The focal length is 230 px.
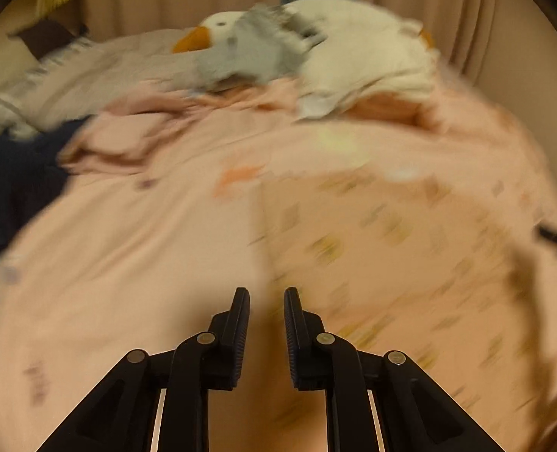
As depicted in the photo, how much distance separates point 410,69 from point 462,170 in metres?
0.197

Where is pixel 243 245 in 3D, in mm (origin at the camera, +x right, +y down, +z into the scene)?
(-33, 18, 220)

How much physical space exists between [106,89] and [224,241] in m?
0.498

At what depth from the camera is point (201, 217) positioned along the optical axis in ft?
0.770

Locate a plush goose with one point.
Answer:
(218,30)

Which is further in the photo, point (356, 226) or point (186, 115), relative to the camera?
point (186, 115)

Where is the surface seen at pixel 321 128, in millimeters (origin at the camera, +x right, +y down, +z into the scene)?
(64, -142, 317)

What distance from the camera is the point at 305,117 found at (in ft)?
1.141

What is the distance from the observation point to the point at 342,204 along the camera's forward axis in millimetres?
254

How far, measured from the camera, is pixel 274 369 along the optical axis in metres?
0.153

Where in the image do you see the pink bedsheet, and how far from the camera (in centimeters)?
[121,260], 19.5 centimeters

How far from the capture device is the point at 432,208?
260 millimetres

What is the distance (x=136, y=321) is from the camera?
0.164 metres

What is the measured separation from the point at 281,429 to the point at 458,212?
13.12 inches

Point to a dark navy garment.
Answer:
(11,188)

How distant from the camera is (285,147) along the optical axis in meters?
0.298

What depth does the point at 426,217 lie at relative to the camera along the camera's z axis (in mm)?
251

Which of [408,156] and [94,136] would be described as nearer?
[94,136]

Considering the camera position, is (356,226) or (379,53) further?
(379,53)

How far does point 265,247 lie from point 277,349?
0.315 feet

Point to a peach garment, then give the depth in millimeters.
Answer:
(367, 241), 221 millimeters
